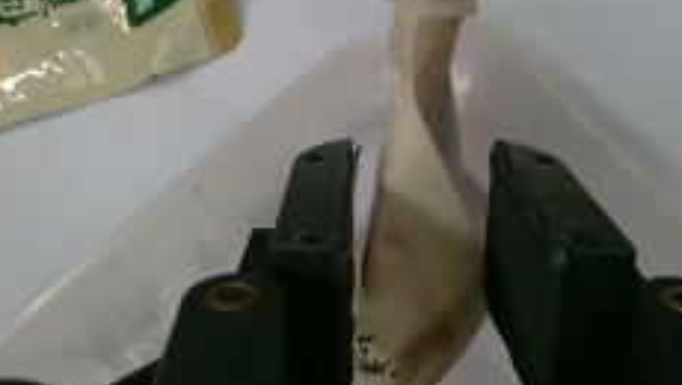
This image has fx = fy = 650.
Prompt: Need depth of the pouch located at (428, 220) from the camera. Tell me briefly.
Response: Close to 9.5 centimeters.

Prompt: How far does the container located at (220, 191) lie from the point of view of this shot? Tell me briefly.
Response: Around 25.5 centimeters.

Prompt: Quick sanity check: pixel (81, 300) more than 37 centimeters out from the camera? Answer yes or no.
Response: No.

Prompt: What's the distance to pixel (576, 48) from the camera position? Tell me briefly.
Response: Around 25.9 centimeters.

